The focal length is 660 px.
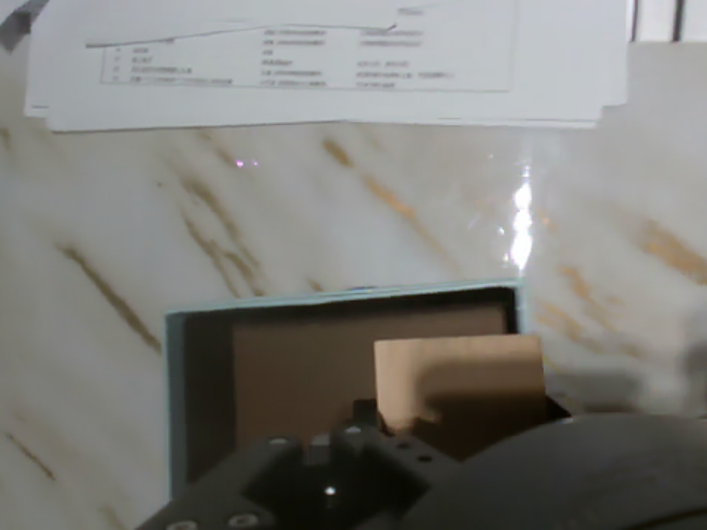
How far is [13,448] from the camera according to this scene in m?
0.365

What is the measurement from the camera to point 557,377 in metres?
0.316

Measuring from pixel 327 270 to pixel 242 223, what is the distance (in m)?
0.052

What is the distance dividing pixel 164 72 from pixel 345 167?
0.364ft

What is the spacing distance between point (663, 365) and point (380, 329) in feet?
0.432

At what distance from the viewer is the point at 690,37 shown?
0.311 m

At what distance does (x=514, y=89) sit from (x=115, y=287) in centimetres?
22.9

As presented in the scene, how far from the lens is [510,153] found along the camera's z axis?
32.2cm

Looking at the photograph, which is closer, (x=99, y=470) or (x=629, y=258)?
(x=629, y=258)

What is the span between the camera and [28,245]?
36.6 centimetres

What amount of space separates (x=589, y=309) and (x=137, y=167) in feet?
0.793

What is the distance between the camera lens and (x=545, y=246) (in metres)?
0.318

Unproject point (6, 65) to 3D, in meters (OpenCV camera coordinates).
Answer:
(-0.192, -0.111, 0.372)

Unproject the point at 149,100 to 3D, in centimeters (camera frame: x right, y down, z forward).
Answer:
(-10.9, -8.7, 35.6)

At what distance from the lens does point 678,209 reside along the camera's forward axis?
0.308 metres

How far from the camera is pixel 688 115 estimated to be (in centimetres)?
30.8

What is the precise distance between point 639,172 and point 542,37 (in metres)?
0.079

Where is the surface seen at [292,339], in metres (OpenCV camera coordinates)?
(-0.031, 0.038, 0.335)

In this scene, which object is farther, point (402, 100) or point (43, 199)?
point (43, 199)

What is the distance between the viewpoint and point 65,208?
0.363 metres

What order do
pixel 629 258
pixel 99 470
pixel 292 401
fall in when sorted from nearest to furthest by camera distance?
pixel 629 258 → pixel 292 401 → pixel 99 470

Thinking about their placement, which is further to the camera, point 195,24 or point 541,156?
point 195,24

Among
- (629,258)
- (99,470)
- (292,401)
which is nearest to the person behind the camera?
(629,258)
